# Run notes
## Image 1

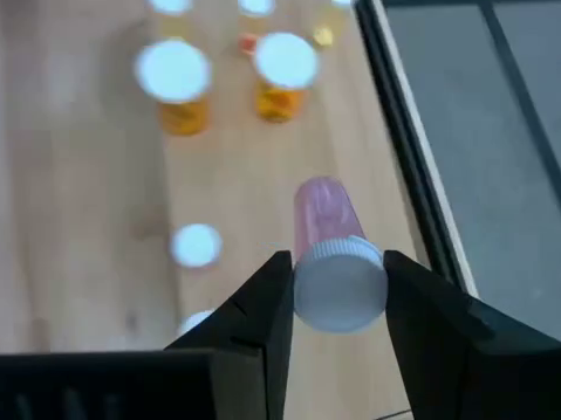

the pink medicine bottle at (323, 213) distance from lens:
13 cm
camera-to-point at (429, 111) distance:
139 cm
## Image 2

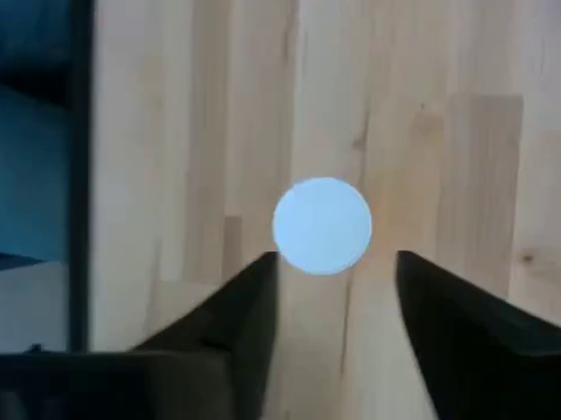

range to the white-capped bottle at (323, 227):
17 cm
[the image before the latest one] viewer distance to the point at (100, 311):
32 cm
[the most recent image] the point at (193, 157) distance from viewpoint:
26 cm
